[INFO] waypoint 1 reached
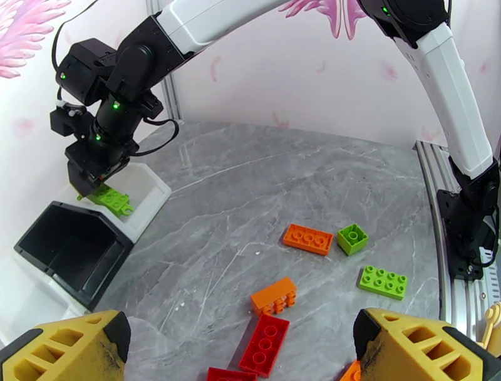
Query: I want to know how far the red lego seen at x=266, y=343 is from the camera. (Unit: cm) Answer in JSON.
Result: {"value_cm": 23.4}
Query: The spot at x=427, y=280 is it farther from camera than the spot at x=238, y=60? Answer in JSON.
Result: {"value": false}
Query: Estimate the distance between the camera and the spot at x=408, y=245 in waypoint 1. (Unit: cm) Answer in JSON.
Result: {"value_cm": 32.0}
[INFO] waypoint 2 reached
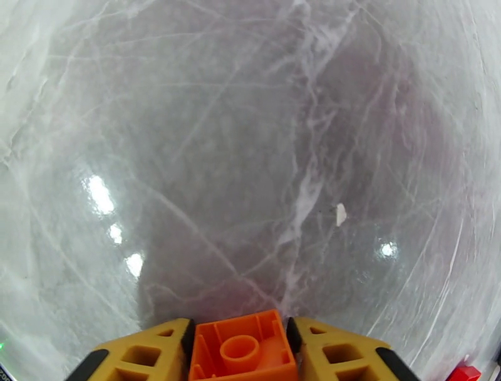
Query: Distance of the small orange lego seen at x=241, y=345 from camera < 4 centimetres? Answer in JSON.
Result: {"value": false}
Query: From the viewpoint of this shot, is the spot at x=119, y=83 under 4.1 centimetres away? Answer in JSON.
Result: {"value": false}
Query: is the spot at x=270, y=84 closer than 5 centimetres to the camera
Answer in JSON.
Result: {"value": false}
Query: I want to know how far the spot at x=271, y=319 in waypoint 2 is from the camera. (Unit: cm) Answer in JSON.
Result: {"value_cm": 8.6}
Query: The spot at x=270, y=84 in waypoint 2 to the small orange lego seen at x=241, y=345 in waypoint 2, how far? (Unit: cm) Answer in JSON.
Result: {"value_cm": 8.5}
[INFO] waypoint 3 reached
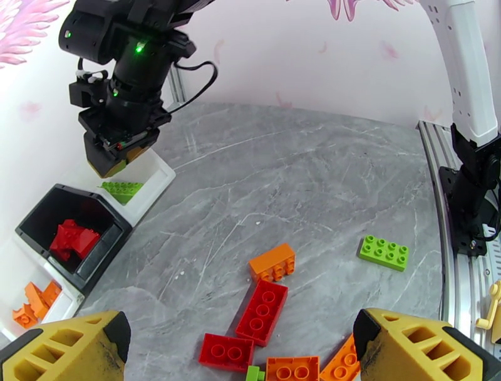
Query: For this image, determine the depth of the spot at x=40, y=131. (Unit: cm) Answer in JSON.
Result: {"value_cm": 41.9}
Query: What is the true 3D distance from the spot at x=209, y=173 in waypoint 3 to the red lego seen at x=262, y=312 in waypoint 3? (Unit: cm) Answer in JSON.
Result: {"value_cm": 27.1}
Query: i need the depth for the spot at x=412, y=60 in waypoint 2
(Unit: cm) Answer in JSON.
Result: {"value_cm": 8.2}
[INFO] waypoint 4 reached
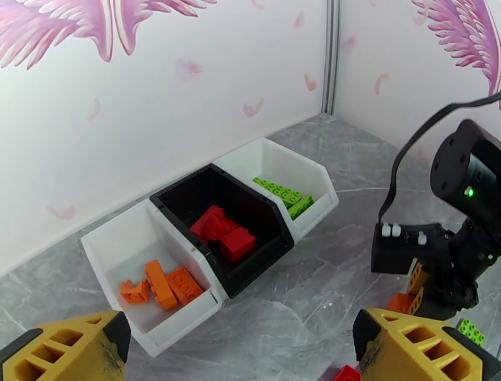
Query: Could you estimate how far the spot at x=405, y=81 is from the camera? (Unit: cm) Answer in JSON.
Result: {"value_cm": 54.5}
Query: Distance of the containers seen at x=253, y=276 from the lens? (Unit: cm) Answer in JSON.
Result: {"value_cm": 32.2}
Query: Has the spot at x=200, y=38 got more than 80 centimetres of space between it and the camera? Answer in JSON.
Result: {"value": false}
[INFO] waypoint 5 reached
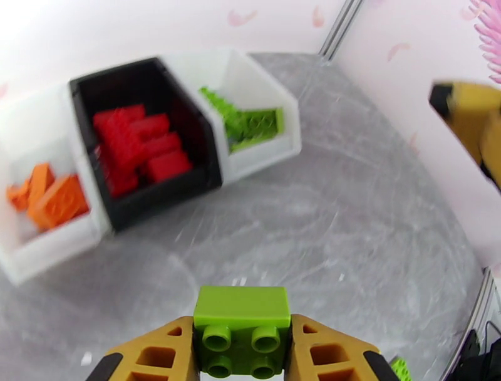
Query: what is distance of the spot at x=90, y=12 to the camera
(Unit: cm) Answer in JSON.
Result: {"value_cm": 26.1}
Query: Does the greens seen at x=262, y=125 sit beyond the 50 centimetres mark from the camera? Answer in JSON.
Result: {"value": false}
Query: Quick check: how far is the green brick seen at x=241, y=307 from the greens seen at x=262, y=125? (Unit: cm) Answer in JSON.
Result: {"value_cm": 26.5}
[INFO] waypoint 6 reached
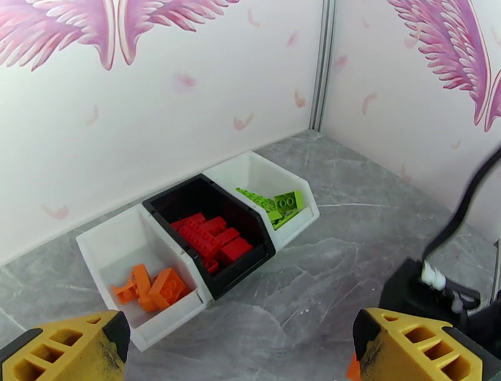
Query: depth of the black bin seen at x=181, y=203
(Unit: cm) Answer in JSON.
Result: {"value_cm": 43.9}
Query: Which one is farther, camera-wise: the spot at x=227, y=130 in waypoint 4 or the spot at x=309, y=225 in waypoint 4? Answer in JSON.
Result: {"value": "spot at x=227, y=130 in waypoint 4"}
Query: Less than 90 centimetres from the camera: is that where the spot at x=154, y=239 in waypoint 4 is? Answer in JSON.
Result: {"value": true}
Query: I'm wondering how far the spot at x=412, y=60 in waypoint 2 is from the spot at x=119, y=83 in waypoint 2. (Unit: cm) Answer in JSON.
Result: {"value_cm": 11.8}
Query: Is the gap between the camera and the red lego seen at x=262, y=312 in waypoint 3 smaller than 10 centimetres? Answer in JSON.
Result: {"value": false}
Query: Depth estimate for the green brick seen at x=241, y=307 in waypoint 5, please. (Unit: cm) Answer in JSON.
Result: {"value_cm": 8.2}
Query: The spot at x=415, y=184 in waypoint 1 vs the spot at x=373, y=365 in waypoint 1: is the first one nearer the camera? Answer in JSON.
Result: {"value": false}
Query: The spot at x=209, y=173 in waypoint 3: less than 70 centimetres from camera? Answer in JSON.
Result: {"value": true}
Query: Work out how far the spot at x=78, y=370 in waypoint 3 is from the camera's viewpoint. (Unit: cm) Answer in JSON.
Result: {"value_cm": 5.1}
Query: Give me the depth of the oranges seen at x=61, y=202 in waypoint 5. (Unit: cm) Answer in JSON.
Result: {"value_cm": 19.8}
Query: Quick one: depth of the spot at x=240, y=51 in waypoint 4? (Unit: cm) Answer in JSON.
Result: {"value_cm": 50.7}
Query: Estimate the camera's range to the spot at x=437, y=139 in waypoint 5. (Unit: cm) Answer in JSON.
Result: {"value_cm": 47.4}
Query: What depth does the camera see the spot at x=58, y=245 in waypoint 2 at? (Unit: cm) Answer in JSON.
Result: {"value_cm": 8.0}
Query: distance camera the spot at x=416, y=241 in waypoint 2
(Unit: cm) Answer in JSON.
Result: {"value_cm": 9.5}
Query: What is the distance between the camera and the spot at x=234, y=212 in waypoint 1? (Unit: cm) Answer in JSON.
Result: {"value_cm": 41.7}
